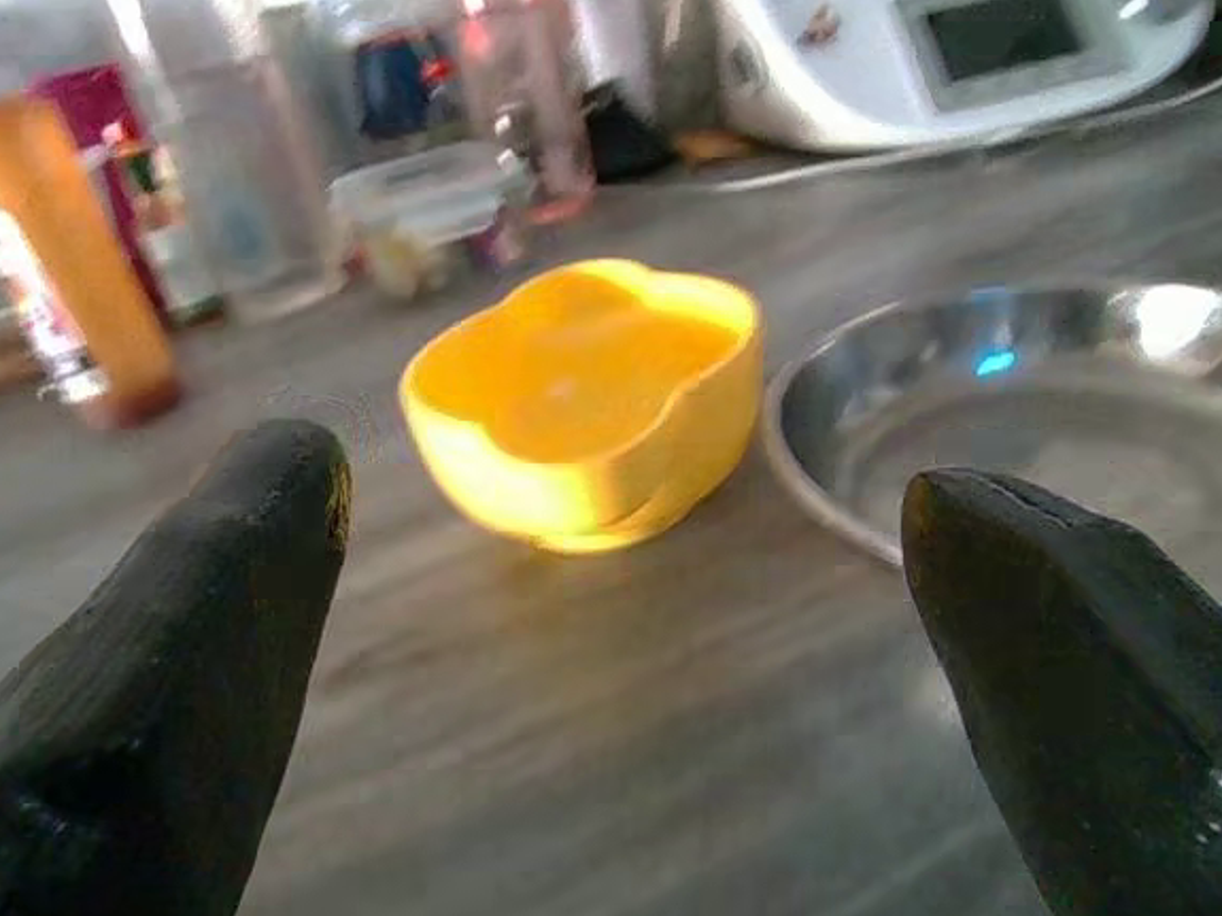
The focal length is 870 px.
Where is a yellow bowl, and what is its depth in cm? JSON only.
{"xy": [583, 402], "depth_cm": 28.5}
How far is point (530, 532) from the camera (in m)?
0.227
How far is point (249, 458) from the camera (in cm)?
8.8
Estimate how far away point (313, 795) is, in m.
0.200
